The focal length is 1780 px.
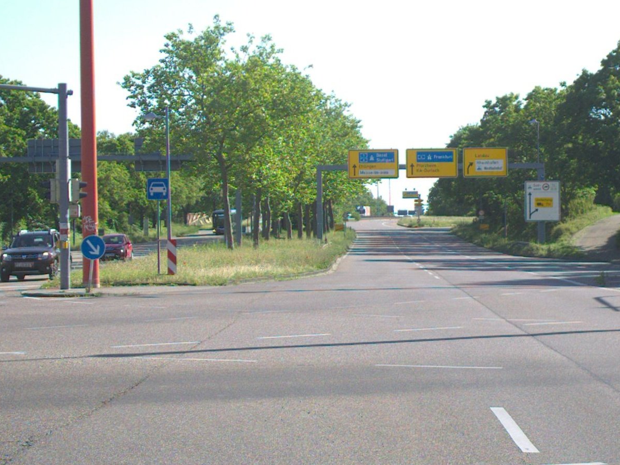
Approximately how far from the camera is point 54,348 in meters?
23.4

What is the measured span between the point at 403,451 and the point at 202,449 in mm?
1437

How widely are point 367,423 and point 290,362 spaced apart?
20.5 feet

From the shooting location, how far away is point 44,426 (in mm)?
14204

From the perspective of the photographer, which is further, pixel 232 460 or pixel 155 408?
pixel 155 408

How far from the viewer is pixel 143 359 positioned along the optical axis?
21.3m

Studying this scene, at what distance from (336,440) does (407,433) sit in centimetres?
81

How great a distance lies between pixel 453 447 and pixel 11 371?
7.83m

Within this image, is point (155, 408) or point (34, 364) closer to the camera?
point (155, 408)

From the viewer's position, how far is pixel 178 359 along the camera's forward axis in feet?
69.7

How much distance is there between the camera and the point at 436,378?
18.7 metres

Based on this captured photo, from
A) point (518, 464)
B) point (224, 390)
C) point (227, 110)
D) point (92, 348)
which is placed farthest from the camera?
point (227, 110)

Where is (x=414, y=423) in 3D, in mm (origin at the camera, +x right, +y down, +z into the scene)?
(846, 1527, 14334)

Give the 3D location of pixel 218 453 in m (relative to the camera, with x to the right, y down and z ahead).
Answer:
(-0.64, 1.54, 12.47)

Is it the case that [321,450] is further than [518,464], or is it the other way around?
[321,450]

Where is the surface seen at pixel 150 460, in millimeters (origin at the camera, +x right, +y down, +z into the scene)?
(-1107, 1567, 12348)

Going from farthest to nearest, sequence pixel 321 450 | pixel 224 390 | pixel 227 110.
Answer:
pixel 227 110 > pixel 224 390 > pixel 321 450

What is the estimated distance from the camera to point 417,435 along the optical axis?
13552mm

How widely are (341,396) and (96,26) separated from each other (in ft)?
107

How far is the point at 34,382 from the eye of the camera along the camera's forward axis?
18.2m

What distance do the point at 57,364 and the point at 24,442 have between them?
24.7 feet

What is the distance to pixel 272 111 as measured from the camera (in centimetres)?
8010

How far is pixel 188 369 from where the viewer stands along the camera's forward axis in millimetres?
19650
